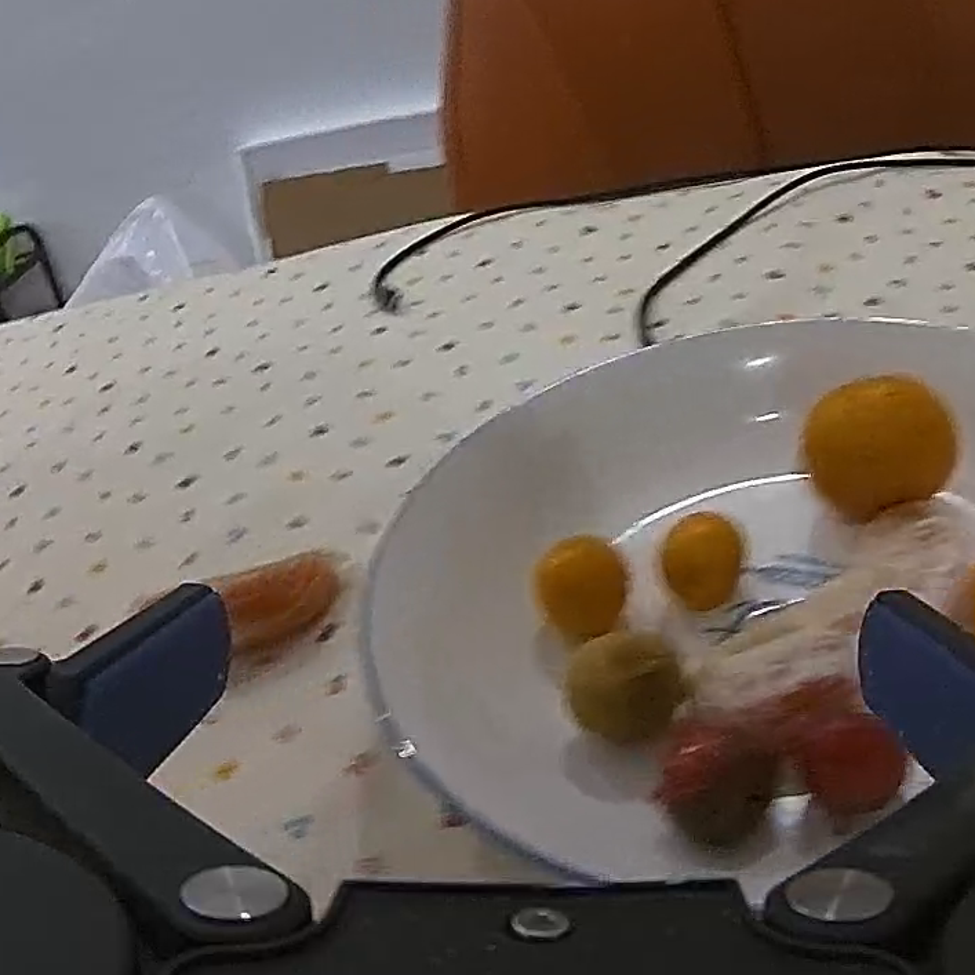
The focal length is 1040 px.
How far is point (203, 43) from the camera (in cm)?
172.6
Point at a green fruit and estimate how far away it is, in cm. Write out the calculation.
Location: (618, 681)
Endpoints: (571, 713), (682, 667)
Apparent size = sqrt((682 - 571)^2 + (713 - 667)^2) = 120 px
Real size ≈ 2.7 cm
Distance = focal length * real size / apparent size = 1040 * 2.7 / 120 = 23.4 cm
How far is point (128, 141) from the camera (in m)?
1.81
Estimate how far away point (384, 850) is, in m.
0.22
